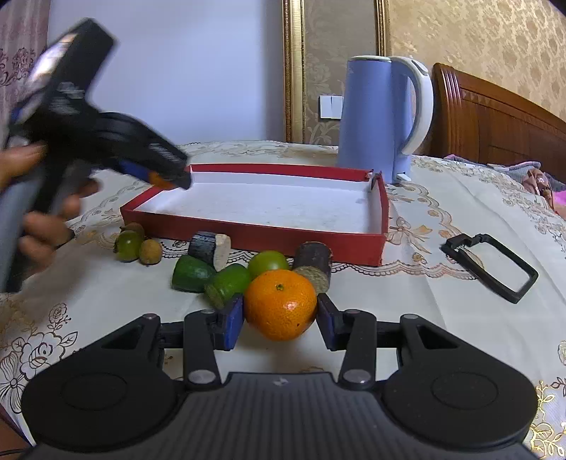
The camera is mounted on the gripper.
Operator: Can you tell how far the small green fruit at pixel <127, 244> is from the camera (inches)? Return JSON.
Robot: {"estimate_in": 9.8}
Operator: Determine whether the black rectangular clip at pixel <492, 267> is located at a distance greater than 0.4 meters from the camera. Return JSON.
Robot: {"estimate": false}
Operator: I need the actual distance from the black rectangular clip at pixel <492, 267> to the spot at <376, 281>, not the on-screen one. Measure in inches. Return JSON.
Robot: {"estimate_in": 6.1}
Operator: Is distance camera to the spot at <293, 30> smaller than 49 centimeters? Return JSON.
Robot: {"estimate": false}
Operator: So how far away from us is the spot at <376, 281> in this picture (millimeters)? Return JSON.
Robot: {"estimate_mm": 227}
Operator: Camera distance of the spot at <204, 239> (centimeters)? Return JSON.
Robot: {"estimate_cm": 23.6}
